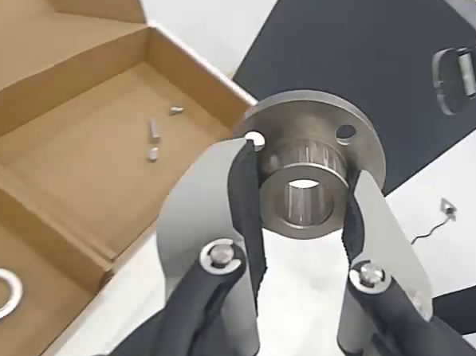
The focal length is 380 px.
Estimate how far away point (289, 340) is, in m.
0.485
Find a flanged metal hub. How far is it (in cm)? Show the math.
Location: (311, 157)
Edge pixels: (291, 91), (337, 230)
Apparent span = √((337 - 291)² + (230 - 91)²) = 146 px
Real span ≈ 5.1 cm
Distance = focal length · real span / apparent span = 380 · 5.1 / 146 = 13.3 cm
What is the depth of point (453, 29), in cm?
100.5
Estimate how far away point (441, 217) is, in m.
2.175
